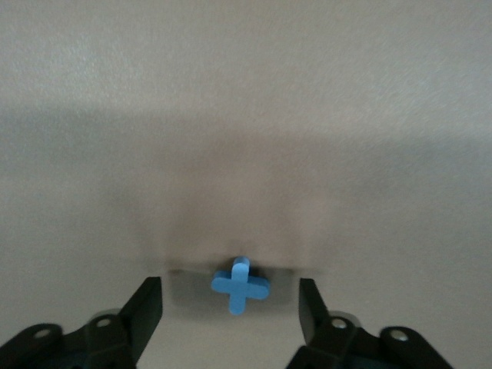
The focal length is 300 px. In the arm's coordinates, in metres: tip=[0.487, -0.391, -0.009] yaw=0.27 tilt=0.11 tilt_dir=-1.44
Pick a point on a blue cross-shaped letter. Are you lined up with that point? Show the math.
Blue cross-shaped letter: at (241, 286)
Spot straight below the gripper: (229, 300)
Gap right in the image ≈ 0.007 m
Gap up in the image ≈ 0.015 m
Image right, in the arm's axes = (cos(yaw), sin(yaw)) = (cos(0.27), sin(0.27)) = (0.964, 0.267)
Image up, in the arm's axes = (-sin(yaw), cos(yaw)) = (-0.267, 0.964)
Move = gap right * image right + gap up * image up = 0.007 * (0.964, 0.267) + 0.015 * (-0.267, 0.964) = (0.003, 0.016) m
New position = tip + move = (0.487, -0.391) + (0.003, 0.016) = (0.490, -0.375) m
Length of the move = sqrt(0.003^2 + 0.016^2) = 0.016 m
Lined up (within 0.02 m)? 0.016 < 0.02, so yes
